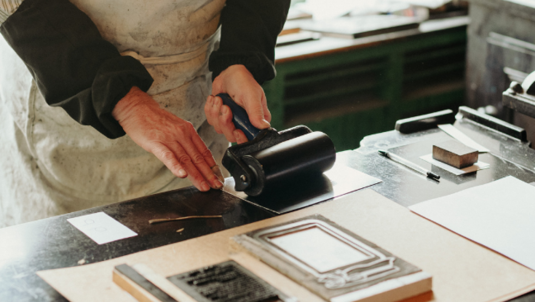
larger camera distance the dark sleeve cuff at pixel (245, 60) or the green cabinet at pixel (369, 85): The green cabinet
